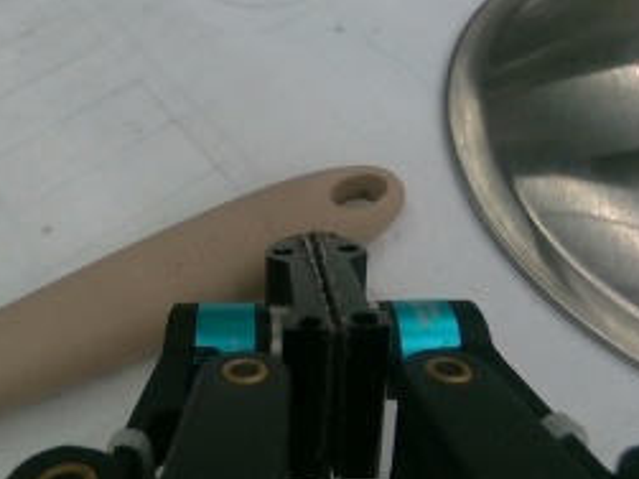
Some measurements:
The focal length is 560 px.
am i right that the spot at (627, 386) is further from camera than the spot at (245, 388) yes
Report the depth value at the spot at (34, 442). A rough figure will do. about 10 centimetres
Which object lies further away from the lens, the spot at (105, 3) or the spot at (210, 215)? the spot at (105, 3)
How far away does the spot at (627, 243) sit from the point where this was shot? A rough figure will do. about 12 centimetres
How far away does the spot at (421, 174) sit from the point where this was shot? A rough figure will do. about 14 centimetres
